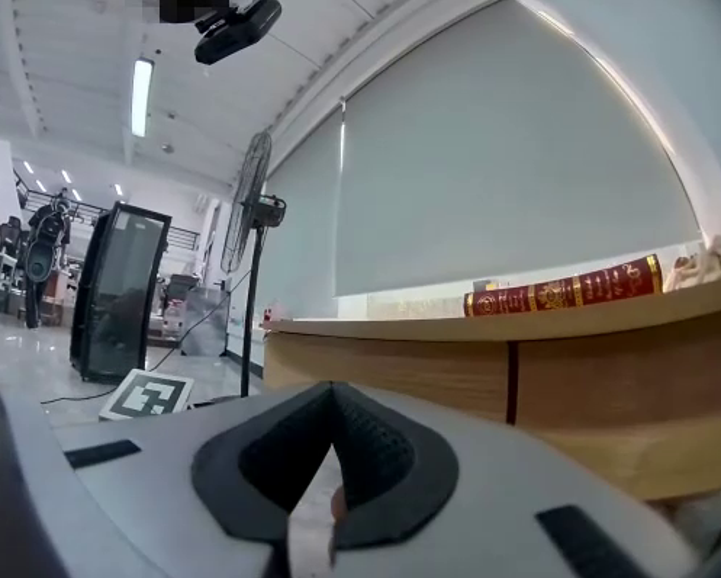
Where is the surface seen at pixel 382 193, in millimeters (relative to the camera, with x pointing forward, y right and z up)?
(1247, 140, 570)

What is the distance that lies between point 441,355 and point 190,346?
281.0 cm

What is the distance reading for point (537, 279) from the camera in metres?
0.686

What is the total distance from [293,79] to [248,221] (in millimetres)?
2044

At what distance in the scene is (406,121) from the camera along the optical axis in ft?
3.859

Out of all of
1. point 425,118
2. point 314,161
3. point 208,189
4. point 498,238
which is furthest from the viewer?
point 208,189

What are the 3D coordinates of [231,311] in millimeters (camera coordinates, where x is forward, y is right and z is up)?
(2455, -1609, -306)

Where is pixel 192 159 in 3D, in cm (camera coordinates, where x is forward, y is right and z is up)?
(257.7, -271.7, 211.2)

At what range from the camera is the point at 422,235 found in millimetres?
1032

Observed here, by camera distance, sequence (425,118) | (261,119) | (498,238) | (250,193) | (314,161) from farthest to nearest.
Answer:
(261,119) > (314,161) > (425,118) > (250,193) > (498,238)

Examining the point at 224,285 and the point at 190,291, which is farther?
the point at 224,285

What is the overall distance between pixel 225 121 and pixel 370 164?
236.4 centimetres

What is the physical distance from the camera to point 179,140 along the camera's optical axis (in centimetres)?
214.3

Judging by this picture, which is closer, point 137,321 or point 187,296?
point 137,321

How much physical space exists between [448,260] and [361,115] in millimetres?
1479

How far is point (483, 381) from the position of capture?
147mm

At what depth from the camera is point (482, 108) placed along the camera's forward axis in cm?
84.3

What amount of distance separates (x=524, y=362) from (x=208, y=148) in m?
3.994

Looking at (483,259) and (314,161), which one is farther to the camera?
(314,161)

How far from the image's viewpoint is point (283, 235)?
2080 mm

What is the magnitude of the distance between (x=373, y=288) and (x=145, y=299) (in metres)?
1.342

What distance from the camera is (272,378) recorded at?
1.200 feet

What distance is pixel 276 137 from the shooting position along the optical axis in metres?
2.295
